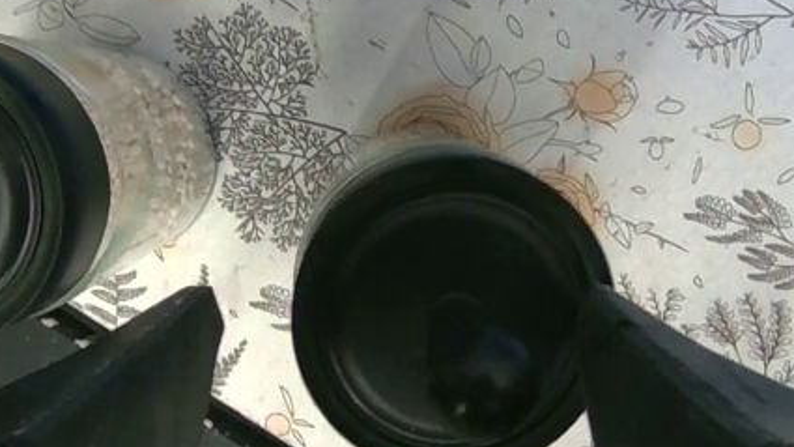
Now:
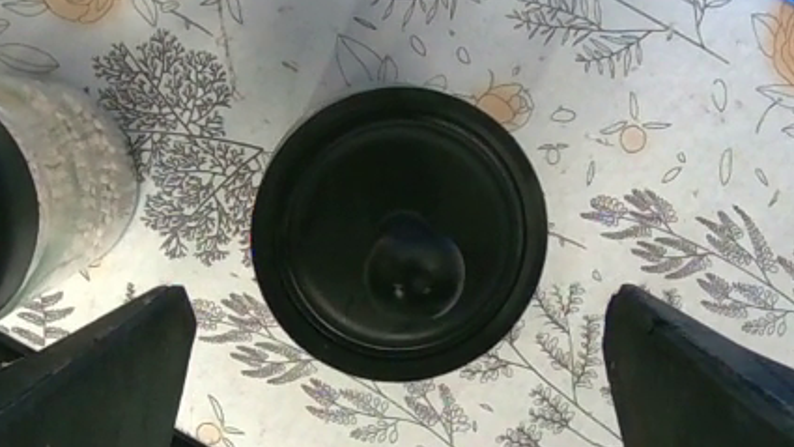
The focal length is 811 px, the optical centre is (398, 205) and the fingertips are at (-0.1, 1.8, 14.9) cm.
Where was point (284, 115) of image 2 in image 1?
[369, 97]
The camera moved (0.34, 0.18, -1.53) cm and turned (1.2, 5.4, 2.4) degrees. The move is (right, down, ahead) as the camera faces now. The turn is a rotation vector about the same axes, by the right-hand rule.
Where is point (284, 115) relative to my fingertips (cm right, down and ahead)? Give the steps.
Match in image 1: (369, 97)
Lens distortion: small
Without the rotation = (369, 97) rotated by (-1.2, -5.4, -2.4) degrees = (288, 116)
Parallax in x = 288 - 284 = 4 px, too small to triangulate
Estimated depth ≈ 26.9 cm
Right of the camera = (x - centre x) × depth / focal length = (284 - 398) × 26.9 / 811 = -3.8 cm
Down from the camera = (y - centre y) × depth / focal length = (115 - 205) × 26.9 / 811 = -3.0 cm
Offset = (right, down, depth) - fingertips = (-3.8, -3.0, 26.9) - (-0.1, 1.8, 14.9) = (-3.7, -4.8, 12.0) cm
Is that point where the fingertips would close? no
